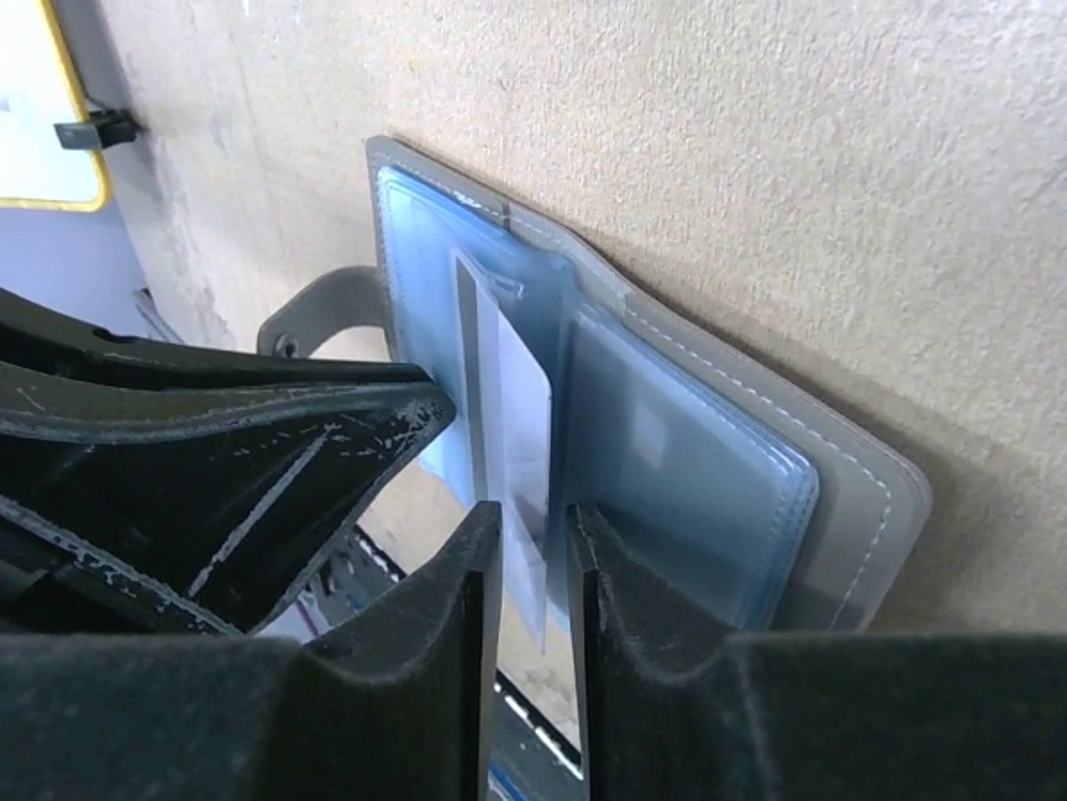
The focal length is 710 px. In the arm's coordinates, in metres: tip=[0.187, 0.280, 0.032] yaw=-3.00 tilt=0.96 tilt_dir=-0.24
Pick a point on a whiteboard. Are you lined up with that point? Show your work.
Whiteboard: at (16, 84)
Spot straight below the gripper: (533, 513)
Error right in the image ≈ -0.421 m
Error up in the image ≈ 0.050 m
Image right, in the arm's axes = (cos(yaw), sin(yaw)) = (cos(-3.00), sin(-3.00)) = (-0.990, -0.141)
Image up, in the arm's axes = (-sin(yaw), cos(yaw)) = (0.141, -0.990)
Move = error right × image right + error up × image up = -0.421 × (-0.990, -0.141) + 0.050 × (0.141, -0.990) = (0.424, 0.010) m
Target = tip + move = (0.187, 0.280) + (0.424, 0.010) = (0.611, 0.290) m
Distance to move = √(0.424² + 0.010²) = 0.424 m
Lined up (within 0.02 m)? 0.424 ≥ 0.02, so no
